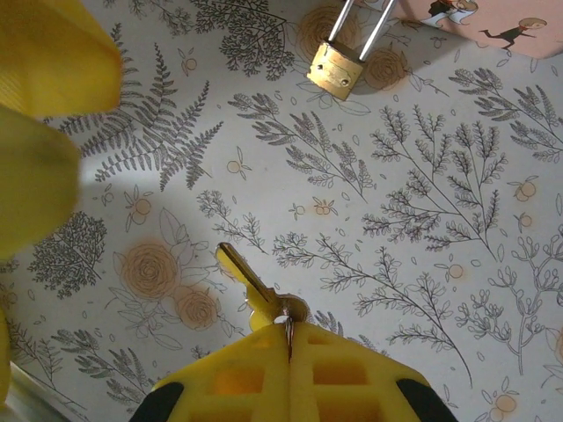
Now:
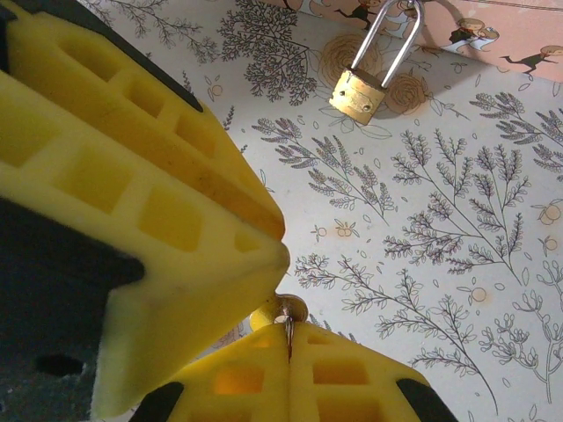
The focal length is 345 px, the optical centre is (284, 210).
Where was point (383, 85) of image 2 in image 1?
[361, 58]
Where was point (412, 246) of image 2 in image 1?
[390, 224]
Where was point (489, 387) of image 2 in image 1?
[464, 361]
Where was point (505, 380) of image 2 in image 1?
[479, 354]
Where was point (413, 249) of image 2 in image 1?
[392, 226]
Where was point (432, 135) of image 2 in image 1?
[411, 112]
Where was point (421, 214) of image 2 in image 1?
[400, 191]
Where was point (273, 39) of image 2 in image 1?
[249, 10]
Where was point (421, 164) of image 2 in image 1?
[400, 141]
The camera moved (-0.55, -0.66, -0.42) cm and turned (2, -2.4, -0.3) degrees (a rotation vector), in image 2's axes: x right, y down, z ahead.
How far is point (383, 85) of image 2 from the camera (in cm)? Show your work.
Same point in image 1: (361, 58)
Lens distortion: small
Corrected for the turn = (361, 58) rotated by (-2, 2.4, 0.3) degrees = (376, 71)
Shift in y = 71 - 85 = -14 px
Pixels from centre = 71 - 210 = -139 px
Depth = (focal length * move down - pixels from centre * move ahead) / shift = (345 * (-0.66) - (-139) * (-0.42)) / (-14) = (-227.7 - 58.38) / (-14) = -286.08 / (-14) = 20.4 cm
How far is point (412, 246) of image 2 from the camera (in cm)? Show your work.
Same point in image 1: (390, 224)
Lens distortion: small
Corrected for the turn = (390, 224) rotated by (-2, 2.4, 0.3) degrees = (406, 237)
Shift in y = 237 - 246 = -9 px, too small to triangulate
Depth ≈ 22.4 cm
